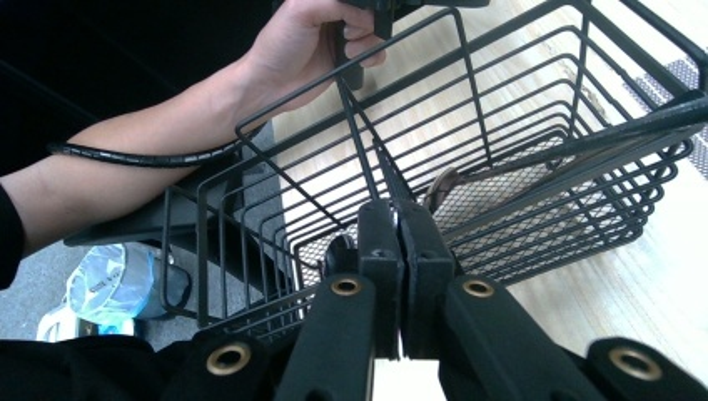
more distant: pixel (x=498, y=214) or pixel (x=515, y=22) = pixel (x=515, y=22)
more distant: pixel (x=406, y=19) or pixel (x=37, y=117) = pixel (x=37, y=117)
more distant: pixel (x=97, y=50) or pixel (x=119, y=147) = pixel (x=97, y=50)
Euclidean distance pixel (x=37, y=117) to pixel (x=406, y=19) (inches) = 39.7
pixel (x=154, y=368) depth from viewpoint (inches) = 13.9
